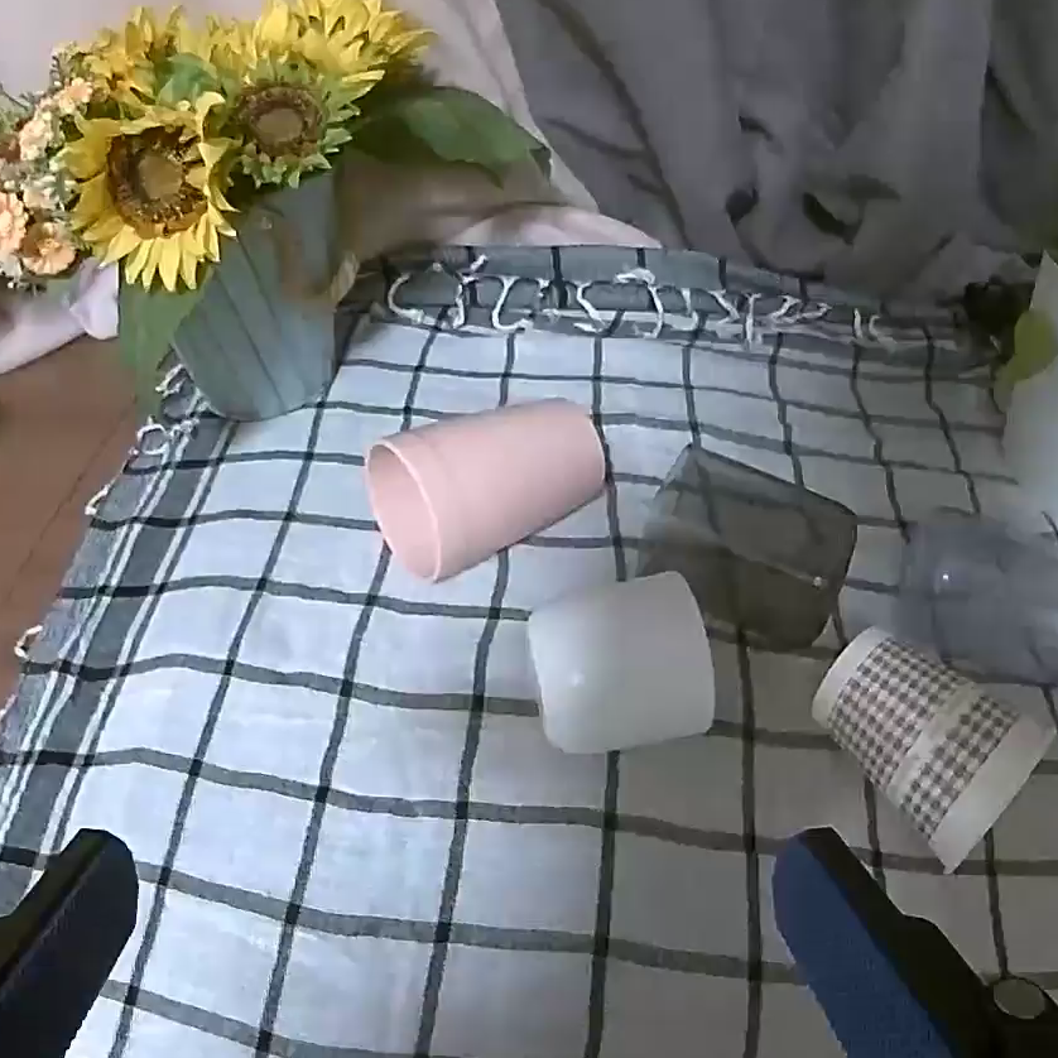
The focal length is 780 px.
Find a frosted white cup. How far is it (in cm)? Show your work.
Location: (621, 654)
Endpoints: (537, 682), (709, 647)
Apparent size = sqrt((709 - 537)^2 + (682 - 647)^2) = 176 px
Real size: about 6.6 cm
Depth = focal length * real size / apparent size = 780 * 6.6 / 176 = 29.2 cm
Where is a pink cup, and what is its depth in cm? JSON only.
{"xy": [460, 490], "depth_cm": 34.4}
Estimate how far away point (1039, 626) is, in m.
0.291
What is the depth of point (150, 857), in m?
0.303
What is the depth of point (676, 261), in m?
0.510
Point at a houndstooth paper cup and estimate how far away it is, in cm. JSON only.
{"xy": [951, 758], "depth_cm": 24.2}
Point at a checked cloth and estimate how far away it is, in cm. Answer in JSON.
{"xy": [452, 1037], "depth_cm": 25.1}
